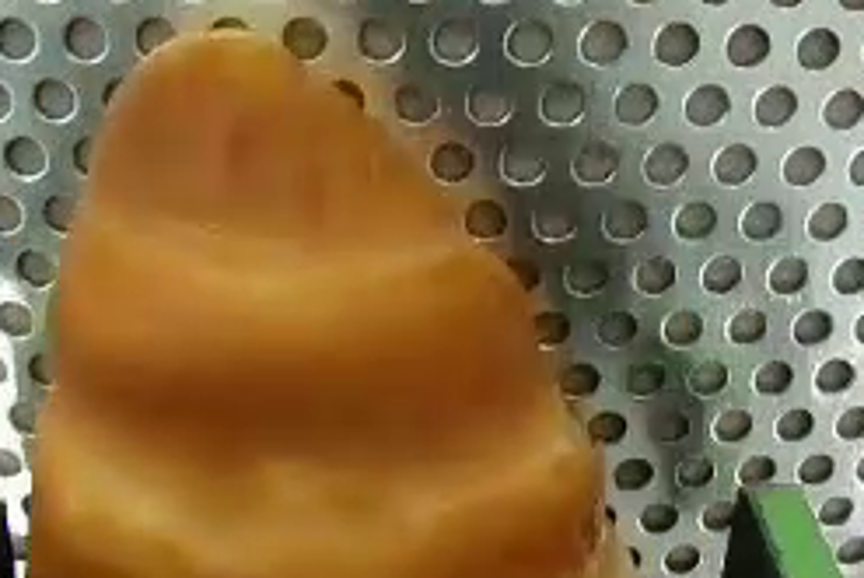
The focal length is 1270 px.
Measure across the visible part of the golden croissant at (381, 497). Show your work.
Real size ≈ 5.8 cm
Opposite edges: (33, 497), (603, 497)
Size in pixels = 603 - 33 = 570 px
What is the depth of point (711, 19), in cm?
13.4
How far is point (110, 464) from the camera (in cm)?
11.6
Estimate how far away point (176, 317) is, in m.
0.113
